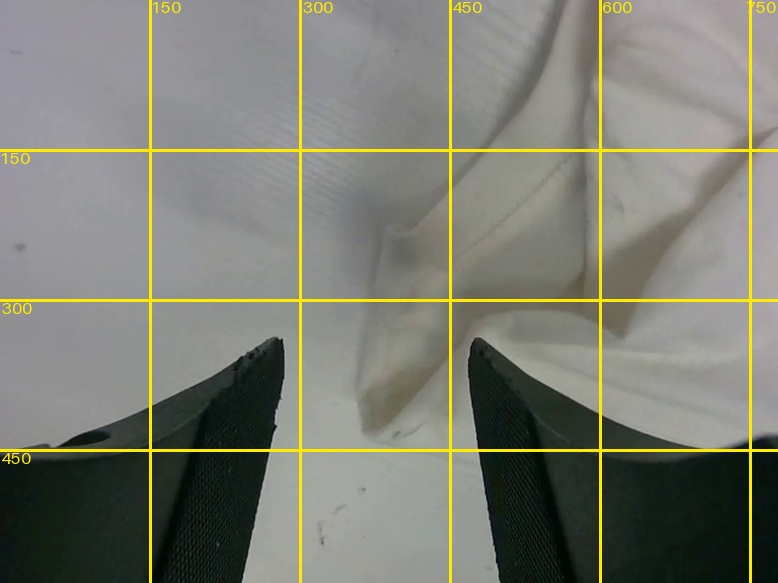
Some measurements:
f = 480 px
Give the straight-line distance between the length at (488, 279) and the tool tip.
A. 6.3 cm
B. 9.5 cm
A

